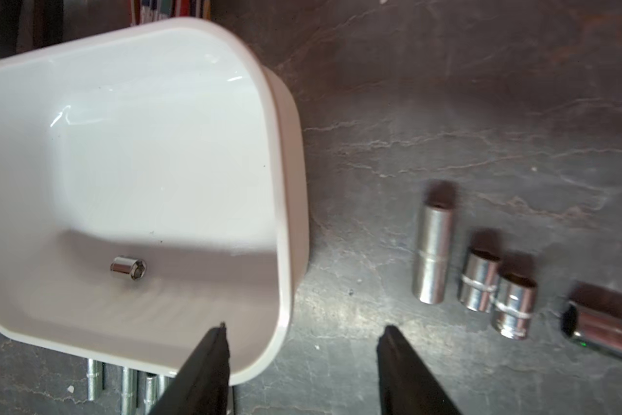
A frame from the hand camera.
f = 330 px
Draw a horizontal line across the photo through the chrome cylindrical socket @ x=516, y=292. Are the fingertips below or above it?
below
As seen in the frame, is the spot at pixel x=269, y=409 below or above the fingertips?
below
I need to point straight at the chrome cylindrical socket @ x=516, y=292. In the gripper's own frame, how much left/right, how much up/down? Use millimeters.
right by 103, down by 33
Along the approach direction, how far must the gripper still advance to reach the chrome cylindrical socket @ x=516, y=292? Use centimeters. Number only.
5.3
